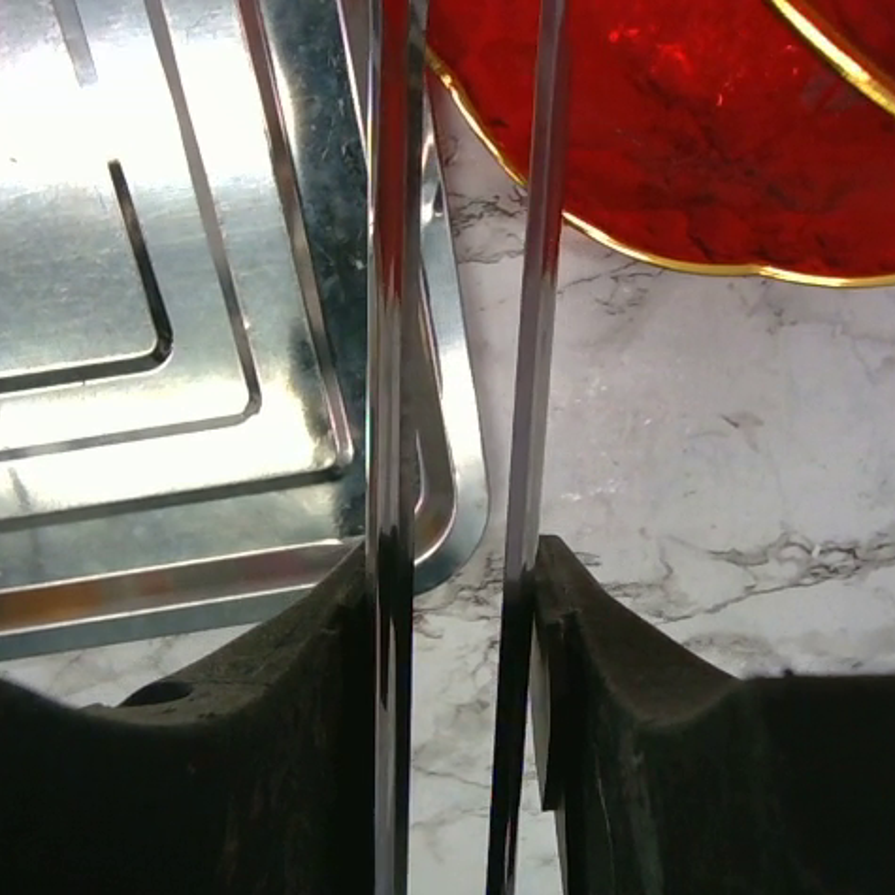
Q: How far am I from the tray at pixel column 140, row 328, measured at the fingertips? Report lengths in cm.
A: 12.8cm
